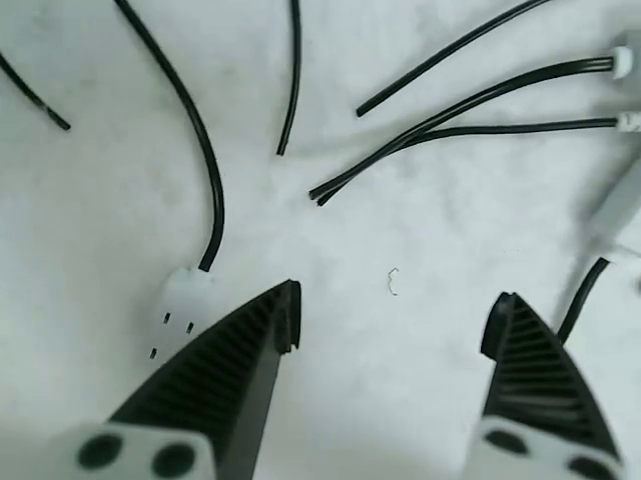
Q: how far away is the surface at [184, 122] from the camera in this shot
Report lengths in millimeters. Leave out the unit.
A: 209
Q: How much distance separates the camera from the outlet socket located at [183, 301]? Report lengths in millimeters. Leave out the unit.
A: 231
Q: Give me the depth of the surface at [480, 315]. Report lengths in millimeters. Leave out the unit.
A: 227
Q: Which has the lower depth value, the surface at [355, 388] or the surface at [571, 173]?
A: surface at [571, 173]
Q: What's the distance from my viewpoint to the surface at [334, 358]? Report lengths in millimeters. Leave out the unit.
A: 246
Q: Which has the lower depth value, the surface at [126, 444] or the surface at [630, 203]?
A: surface at [126, 444]
